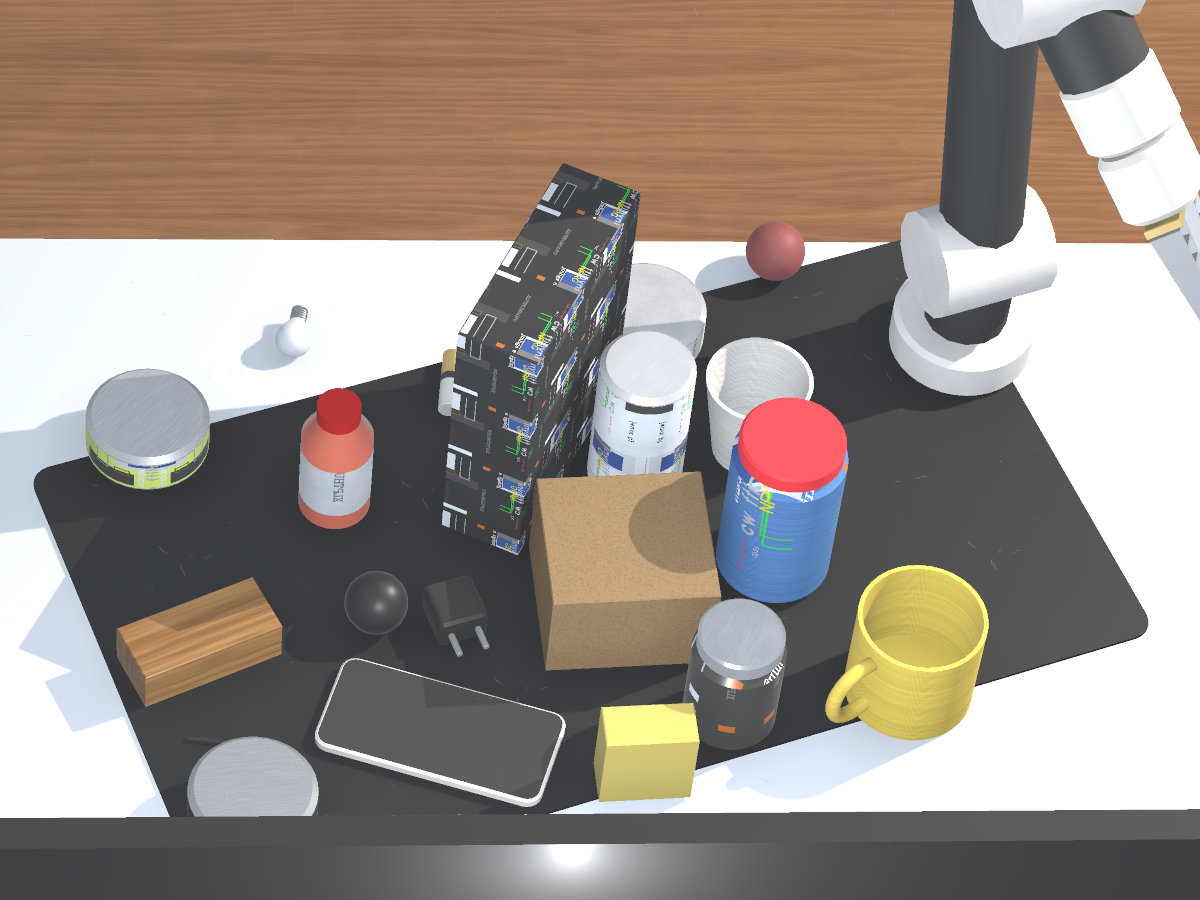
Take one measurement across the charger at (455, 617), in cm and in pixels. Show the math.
Real span ≈ 3.7 cm
Endpoints: (432, 627), (483, 606)
Span in pixels = sqrt((483 - 432)^2 + (627 - 606)^2) = 55 px
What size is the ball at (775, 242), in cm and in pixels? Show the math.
Real span ≈ 4.2 cm
Endpoints: (775, 221), (775, 280)
Span in pixels = 280 - 221 = 59 px
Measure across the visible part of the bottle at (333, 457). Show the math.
Real span ≈ 4.9 cm
Endpoints: (300, 456), (372, 460)
Span in pixels = sqrt((372 - 300)^2 + (460 - 456)^2) = 72 px
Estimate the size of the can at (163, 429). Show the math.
Real span ≈ 8.4 cm
Endpoints: (86, 429), (209, 429)
Span in pixels = 209 - 86 = 123 px
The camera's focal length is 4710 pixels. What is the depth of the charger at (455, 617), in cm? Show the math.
Depth = focal length * real span / span in pixels = 4710 * 3.7 / 55 = 316.9 cm
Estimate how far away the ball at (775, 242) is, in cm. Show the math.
Depth = focal length * real span / span in pixels = 4710 * 4.2 / 59 = 335.3 cm
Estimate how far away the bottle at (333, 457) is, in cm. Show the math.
Depth = focal length * real span / span in pixels = 4710 * 4.9 / 72 = 320.5 cm
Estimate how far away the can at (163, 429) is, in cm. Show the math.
Depth = focal length * real span / span in pixels = 4710 * 8.4 / 123 = 321.7 cm
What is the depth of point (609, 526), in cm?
315.5
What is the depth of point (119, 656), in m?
3.14
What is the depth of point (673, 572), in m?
3.13
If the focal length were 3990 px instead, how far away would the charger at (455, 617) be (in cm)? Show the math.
Depth = focal length * real span / span in pixels = 3990 * 3.7 / 55 = 268.4 cm
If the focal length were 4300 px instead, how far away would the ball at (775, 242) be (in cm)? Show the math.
Depth = focal length * real span / span in pixels = 4300 * 4.2 / 59 = 306.1 cm
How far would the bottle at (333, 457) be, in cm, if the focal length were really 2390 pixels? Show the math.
Depth = focal length * real span / span in pixels = 2390 * 4.9 / 72 = 162.7 cm
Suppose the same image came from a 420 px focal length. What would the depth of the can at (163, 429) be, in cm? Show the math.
Depth = focal length * real span / span in pixels = 420 * 8.4 / 123 = 28.7 cm
